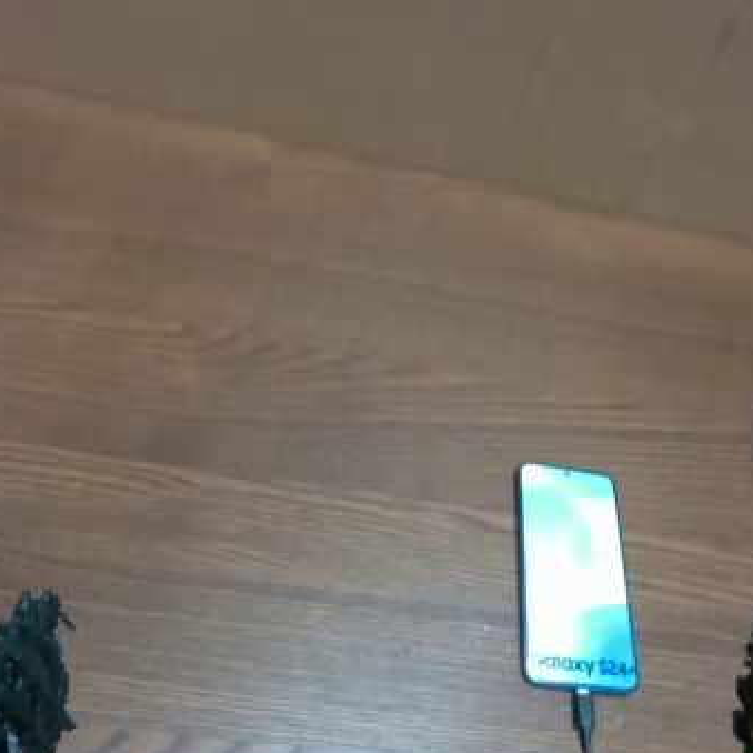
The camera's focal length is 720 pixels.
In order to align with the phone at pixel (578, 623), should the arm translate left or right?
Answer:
right
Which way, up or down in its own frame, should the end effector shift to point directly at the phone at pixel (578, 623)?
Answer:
down
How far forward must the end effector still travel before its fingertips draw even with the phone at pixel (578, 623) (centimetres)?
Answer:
28.7 centimeters
